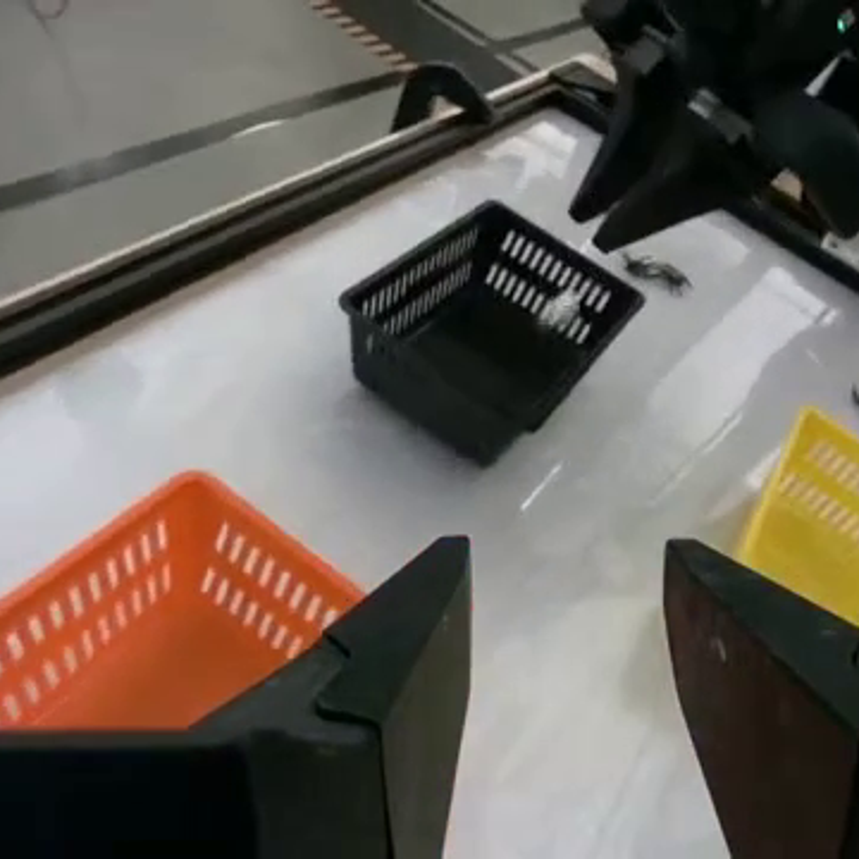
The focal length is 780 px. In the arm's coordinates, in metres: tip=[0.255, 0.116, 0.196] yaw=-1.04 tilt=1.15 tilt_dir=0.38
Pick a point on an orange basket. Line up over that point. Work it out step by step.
Orange basket: pixel (189, 597)
Spot straight below the gripper: below the picture
Offset right in the picture ~ -0.072 m
Offset up in the picture ~ 0.095 m
Picture right, in the arm's axes = (cos(yaw), sin(yaw)) = (cos(-1.04), sin(-1.04)) = (0.506, -0.862)
Picture up, in the arm's axes = (-sin(yaw), cos(yaw)) = (0.862, 0.506)
Move = offset right * picture right + offset up * picture up = -0.072 * (0.506, -0.862) + 0.095 * (0.862, 0.506) = (0.045, 0.110) m
New position = tip + move = (0.255, 0.116) + (0.045, 0.110) = (0.300, 0.226) m
Length of the move = sqrt(0.045**2 + 0.110**2) = 0.119 m
Lined up before the move (within 0.02 m)? 0.119 >= 0.02, so no
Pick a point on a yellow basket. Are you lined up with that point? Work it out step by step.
Yellow basket: pixel (857, 535)
Spot straight below the gripper: below the picture
Offset right in the picture ~ 0.266 m
Offset up in the picture ~ 0.209 m
Picture right, in the arm's axes = (cos(yaw), sin(yaw)) = (cos(-1.04), sin(-1.04)) = (0.506, -0.862)
Picture up, in the arm's axes = (-sin(yaw), cos(yaw)) = (0.862, 0.506)
Move = offset right * picture right + offset up * picture up = 0.266 * (0.506, -0.862) + 0.209 * (0.862, 0.506) = (0.315, -0.124) m
New position = tip + move = (0.255, 0.116) + (0.315, -0.124) = (0.570, -0.008) m
Length of the move = sqrt(0.315**2 + (-0.124)**2) = 0.339 m
Lined up (within 0.02 m)? 0.339 >= 0.02, so no
